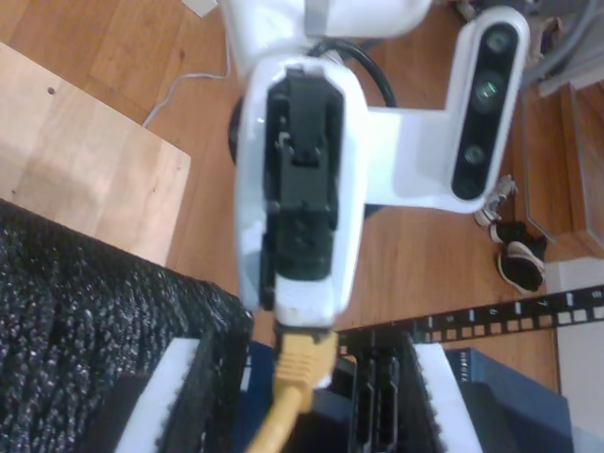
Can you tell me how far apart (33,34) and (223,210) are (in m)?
0.71

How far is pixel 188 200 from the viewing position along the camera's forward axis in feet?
5.71

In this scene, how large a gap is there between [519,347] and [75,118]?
2789mm

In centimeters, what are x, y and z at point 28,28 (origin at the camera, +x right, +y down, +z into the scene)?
(-73.5, -53.3, 156.9)

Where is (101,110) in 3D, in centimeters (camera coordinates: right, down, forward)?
(-23.4, -13.5, 68.2)

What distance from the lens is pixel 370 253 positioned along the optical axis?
2253 millimetres

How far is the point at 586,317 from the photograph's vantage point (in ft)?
1.54

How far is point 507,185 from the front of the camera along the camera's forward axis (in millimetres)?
3269

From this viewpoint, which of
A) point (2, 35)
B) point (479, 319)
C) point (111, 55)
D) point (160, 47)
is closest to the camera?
point (479, 319)

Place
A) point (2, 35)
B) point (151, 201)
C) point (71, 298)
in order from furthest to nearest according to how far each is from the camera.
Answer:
1. point (2, 35)
2. point (151, 201)
3. point (71, 298)

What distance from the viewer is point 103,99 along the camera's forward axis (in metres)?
1.68

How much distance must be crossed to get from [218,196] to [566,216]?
8.009ft

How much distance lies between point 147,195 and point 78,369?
0.27m

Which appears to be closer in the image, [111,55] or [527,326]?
[527,326]

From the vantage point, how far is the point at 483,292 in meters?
2.83

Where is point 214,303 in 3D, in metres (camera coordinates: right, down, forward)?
(-0.091, 0.080, 0.603)

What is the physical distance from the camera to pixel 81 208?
2.078ft

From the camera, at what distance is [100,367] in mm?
501

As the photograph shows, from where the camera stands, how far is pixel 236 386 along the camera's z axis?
604mm

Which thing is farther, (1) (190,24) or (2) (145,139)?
(1) (190,24)

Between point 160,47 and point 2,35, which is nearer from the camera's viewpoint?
point 2,35

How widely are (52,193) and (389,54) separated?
95.25 inches

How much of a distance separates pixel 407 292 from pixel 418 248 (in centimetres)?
24.0
